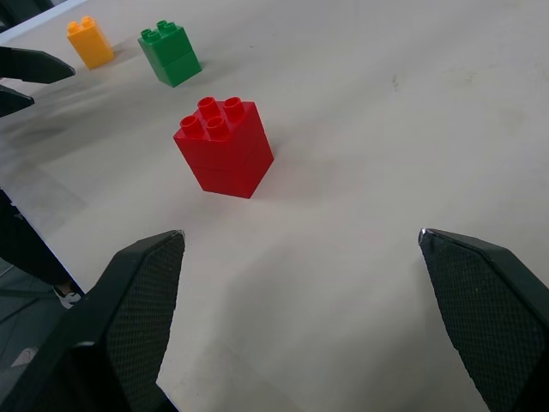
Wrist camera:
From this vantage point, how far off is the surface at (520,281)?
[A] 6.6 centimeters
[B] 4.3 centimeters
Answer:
A
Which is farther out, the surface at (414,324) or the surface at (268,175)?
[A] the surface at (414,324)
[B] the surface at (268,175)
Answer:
B
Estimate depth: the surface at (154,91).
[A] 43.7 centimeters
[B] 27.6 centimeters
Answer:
B
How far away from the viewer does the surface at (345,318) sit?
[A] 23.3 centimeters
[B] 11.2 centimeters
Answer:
B
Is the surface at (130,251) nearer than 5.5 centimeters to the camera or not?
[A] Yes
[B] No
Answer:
B
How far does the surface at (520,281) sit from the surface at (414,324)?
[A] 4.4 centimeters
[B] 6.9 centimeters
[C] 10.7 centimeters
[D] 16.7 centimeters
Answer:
A
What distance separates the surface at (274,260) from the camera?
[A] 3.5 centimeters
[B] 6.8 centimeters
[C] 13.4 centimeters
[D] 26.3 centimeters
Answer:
C
